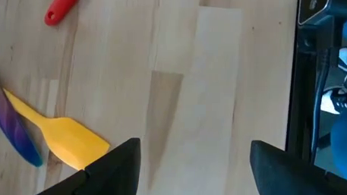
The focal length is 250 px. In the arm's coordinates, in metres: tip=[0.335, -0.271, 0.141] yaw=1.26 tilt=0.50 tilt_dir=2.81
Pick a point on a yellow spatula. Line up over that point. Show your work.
Yellow spatula: at (63, 136)
Spot straight below the gripper: (181, 150)
Offset right in the picture ≈ -0.114 m
Offset up in the picture ≈ 0.014 m
Picture right, in the arm's axes = (cos(yaw), sin(yaw)) = (cos(1.26), sin(1.26)) = (0.306, 0.952)
Picture up, in the arm's axes = (-sin(yaw), cos(yaw)) = (-0.952, 0.306)
Move = offset right × picture right + offset up × picture up = -0.114 × (0.306, 0.952) + 0.014 × (-0.952, 0.306) = (-0.048, -0.104) m
Target = tip + move = (0.335, -0.271) + (-0.048, -0.104) = (0.287, -0.375) m
Length of the move = √((-0.048)² + (-0.104)²) = 0.115 m
Lined up before the move (within 0.02 m)? 0.115 ≥ 0.02, so no
